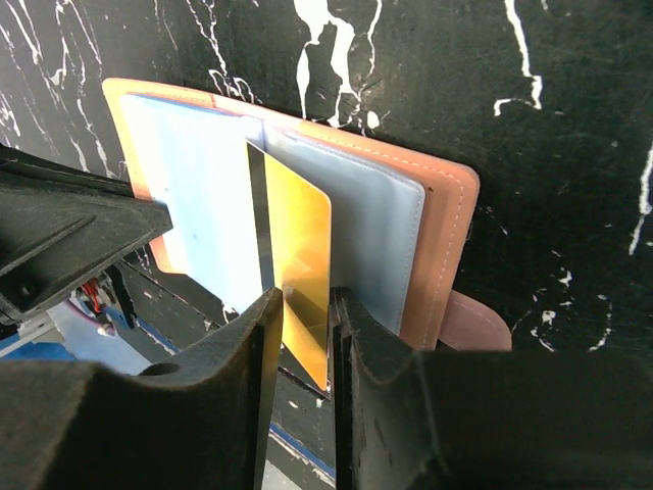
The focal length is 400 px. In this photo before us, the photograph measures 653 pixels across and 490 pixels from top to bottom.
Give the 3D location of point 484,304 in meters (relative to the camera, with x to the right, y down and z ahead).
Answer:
(0.047, 0.017, 0.120)

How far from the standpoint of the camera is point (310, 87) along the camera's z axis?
0.401 feet

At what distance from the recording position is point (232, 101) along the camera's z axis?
144 mm

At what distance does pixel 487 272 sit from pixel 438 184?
30 mm

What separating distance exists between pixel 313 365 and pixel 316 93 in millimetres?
101

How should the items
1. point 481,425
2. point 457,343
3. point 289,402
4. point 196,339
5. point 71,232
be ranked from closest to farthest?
point 481,425
point 457,343
point 71,232
point 289,402
point 196,339

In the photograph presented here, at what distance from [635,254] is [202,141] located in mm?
139

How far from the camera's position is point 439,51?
95mm

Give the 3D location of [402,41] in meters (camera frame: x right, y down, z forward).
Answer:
(0.019, -0.051, 0.099)

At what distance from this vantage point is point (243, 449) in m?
0.073

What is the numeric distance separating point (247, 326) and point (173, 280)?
6.89 inches

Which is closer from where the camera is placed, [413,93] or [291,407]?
[413,93]

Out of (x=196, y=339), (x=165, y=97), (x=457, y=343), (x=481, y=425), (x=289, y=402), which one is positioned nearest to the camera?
(x=481, y=425)

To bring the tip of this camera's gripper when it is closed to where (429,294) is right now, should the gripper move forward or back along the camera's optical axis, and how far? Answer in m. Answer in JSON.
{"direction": "back", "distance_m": 0.026}

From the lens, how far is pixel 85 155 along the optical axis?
252mm

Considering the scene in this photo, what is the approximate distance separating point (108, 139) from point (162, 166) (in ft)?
0.231

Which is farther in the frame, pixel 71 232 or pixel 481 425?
pixel 71 232

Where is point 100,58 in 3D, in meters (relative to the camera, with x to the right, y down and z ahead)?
(-0.108, -0.090, 0.188)

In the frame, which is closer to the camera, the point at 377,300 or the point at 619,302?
the point at 619,302

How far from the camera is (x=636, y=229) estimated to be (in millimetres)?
87

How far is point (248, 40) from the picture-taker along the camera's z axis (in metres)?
0.128

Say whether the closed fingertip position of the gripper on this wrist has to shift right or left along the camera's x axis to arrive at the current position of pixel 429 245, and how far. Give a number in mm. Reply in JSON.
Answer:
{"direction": "right", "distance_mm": 37}

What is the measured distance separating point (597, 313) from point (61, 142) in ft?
1.017

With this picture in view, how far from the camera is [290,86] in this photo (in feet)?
0.415

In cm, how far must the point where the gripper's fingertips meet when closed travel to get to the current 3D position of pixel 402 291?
3.9

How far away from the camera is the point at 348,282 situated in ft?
0.460

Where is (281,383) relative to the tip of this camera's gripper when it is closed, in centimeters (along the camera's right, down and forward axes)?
(-1.9, 6.3, 8.7)
